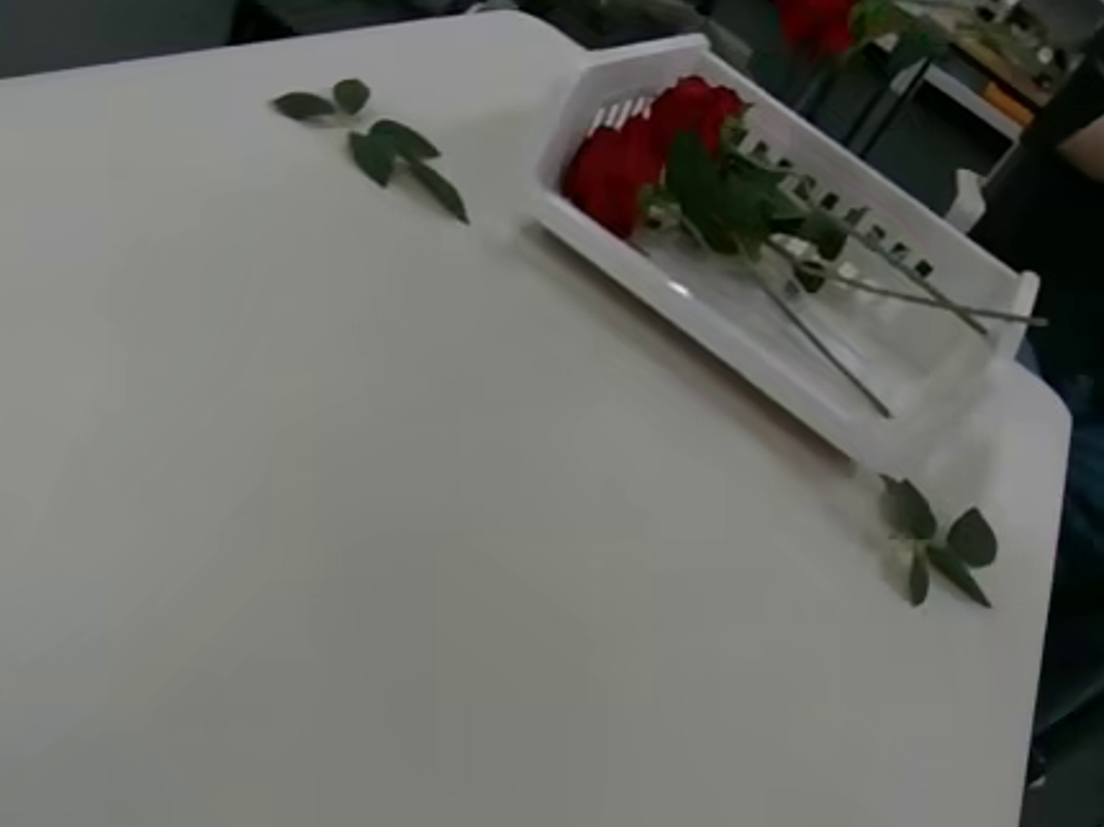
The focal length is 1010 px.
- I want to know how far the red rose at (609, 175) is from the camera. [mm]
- The distance from the camera to the red rose at (609, 175) is 737 mm.
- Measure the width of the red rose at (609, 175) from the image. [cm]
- The width of the red rose at (609, 175) is 6.1 cm.
